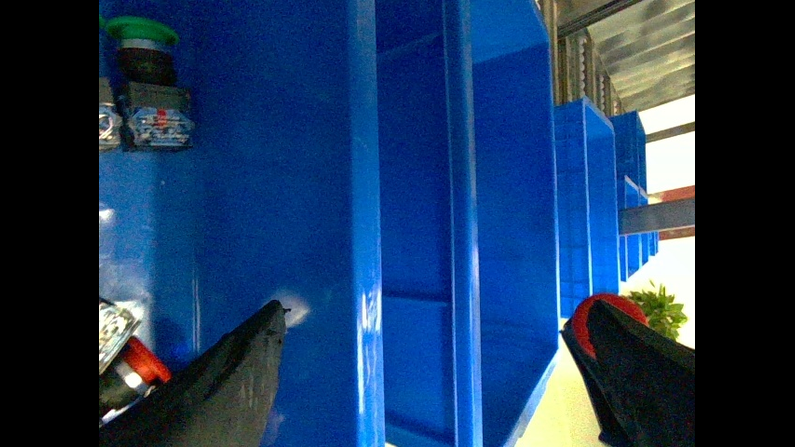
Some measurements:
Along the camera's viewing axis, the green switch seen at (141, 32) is 0.21 m out.
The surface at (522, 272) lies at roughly 0.58 m from the camera.
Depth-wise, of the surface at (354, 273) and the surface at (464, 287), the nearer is the surface at (354, 273).
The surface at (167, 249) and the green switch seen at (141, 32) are 0.13 m apart.
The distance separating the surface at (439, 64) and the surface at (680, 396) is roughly 0.24 m.
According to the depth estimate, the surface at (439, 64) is 0.26 m from the camera.
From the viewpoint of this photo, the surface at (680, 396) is 0.07 m away.
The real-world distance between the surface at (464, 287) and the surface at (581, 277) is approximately 0.57 m.
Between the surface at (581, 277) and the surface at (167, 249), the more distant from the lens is the surface at (581, 277).
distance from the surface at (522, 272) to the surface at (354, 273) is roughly 0.47 m
